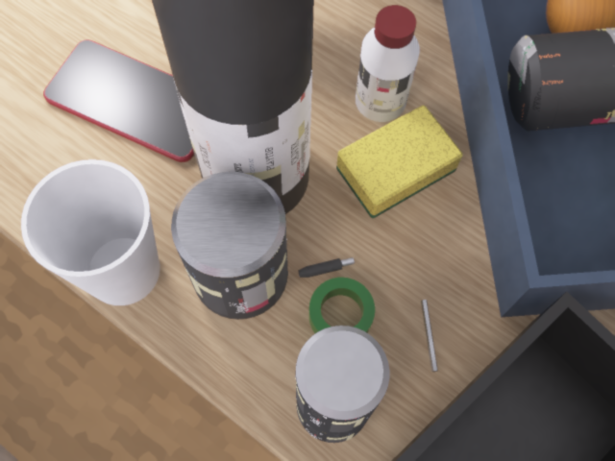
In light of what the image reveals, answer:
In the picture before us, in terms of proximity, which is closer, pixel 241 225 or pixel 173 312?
pixel 241 225

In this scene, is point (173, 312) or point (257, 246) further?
point (173, 312)

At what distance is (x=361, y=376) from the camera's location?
404mm

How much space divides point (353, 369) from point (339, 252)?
0.180 meters

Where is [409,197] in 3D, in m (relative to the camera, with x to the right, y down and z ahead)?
(0.083, -0.027, 0.590)

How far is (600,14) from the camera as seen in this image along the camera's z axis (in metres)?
0.592

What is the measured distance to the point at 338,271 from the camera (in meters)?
0.568

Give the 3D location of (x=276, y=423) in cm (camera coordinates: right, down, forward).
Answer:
(-2.3, 13.9, 52.4)

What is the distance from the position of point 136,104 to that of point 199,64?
0.243 metres

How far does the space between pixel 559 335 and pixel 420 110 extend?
0.678 feet

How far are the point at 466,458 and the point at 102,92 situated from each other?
414mm

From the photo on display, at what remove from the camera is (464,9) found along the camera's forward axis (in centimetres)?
59.6

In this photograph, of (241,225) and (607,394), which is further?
(607,394)

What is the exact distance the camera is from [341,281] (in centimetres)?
54.5

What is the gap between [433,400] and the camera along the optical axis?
53.1 centimetres

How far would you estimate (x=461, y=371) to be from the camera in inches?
21.25

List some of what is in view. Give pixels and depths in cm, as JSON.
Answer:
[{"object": "cup", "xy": [94, 230], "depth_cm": 54.9}, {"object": "can", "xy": [339, 382], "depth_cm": 40.2}]

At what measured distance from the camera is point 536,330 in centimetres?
47.6
